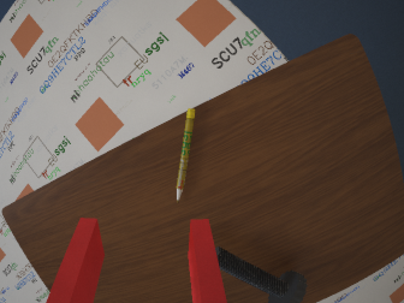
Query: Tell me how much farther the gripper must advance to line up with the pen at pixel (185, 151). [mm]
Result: 126
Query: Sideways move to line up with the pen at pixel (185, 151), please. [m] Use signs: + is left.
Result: -0.029
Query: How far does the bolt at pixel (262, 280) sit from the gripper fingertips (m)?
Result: 0.171
